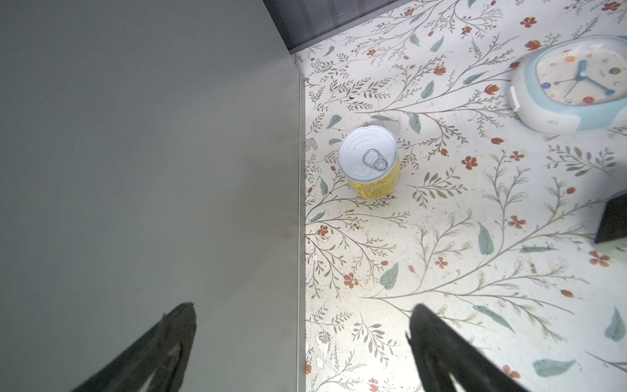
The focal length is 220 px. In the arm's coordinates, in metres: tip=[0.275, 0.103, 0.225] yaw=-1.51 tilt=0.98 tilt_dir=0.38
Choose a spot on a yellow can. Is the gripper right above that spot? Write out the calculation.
Yellow can: pixel (370, 162)
Going straight down, the gripper lands at: (373, 306)
Gap right in the image ≈ 0.026 m
Gap up in the image ≈ 0.151 m
Image right, in the arm's axes = (cos(yaw), sin(yaw)) = (cos(-1.51), sin(-1.51)) = (0.061, -0.998)
Image up, in the arm's axes = (-sin(yaw), cos(yaw)) = (0.998, 0.061)
Move = gap right · image right + gap up · image up = 0.026 · (0.061, -0.998) + 0.151 · (0.998, 0.061) = (0.152, -0.017) m
Target = tip + move = (0.275, 0.103) + (0.152, -0.017) = (0.427, 0.086) m
Distance to move = √(0.152² + (-0.017)²) = 0.153 m
Lined up (within 0.02 m)? 0.153 ≥ 0.02, so no
